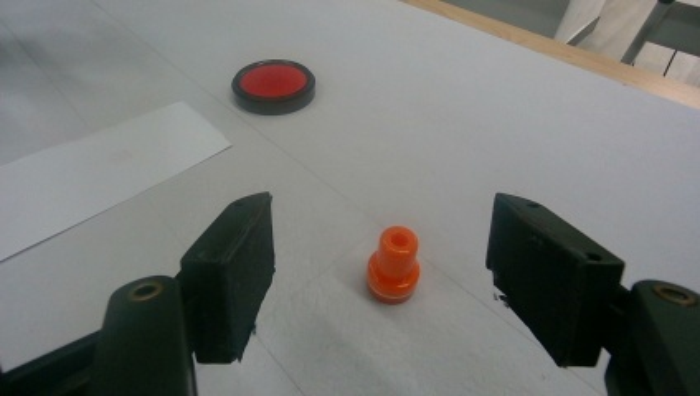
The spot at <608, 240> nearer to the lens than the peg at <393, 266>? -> No.
